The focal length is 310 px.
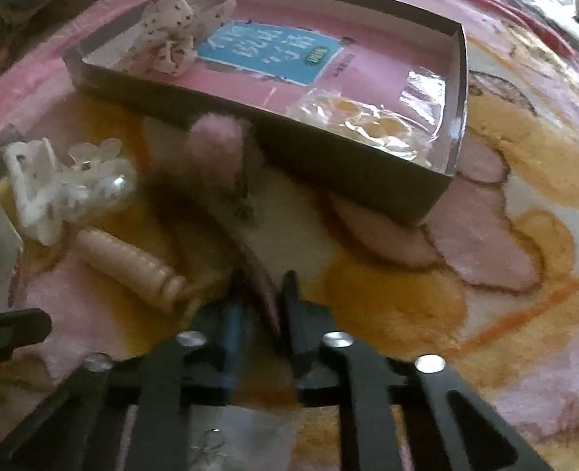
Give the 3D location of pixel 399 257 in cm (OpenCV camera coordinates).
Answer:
(5.3, 1.1, 14.1)

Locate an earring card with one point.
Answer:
(226,465)

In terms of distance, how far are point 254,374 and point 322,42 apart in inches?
9.85

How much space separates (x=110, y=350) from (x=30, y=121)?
0.23 m

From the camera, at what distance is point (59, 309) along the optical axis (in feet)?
0.36

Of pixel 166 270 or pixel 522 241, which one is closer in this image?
pixel 166 270

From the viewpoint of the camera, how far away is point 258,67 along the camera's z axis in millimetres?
205

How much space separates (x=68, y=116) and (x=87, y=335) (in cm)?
18.5

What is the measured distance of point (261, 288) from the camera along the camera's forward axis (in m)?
0.12

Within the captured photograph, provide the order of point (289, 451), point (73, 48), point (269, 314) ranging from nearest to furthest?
point (289, 451), point (269, 314), point (73, 48)

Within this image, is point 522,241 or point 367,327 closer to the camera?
point 367,327

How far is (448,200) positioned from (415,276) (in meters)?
0.06

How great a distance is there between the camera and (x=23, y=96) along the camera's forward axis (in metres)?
0.21

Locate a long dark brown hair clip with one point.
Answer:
(258, 275)

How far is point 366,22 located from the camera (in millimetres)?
249

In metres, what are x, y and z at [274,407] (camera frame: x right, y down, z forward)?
(-0.004, 0.066, 0.104)

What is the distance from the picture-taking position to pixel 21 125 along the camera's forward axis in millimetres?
183

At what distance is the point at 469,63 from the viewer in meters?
0.24

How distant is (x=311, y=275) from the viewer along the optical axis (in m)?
0.13
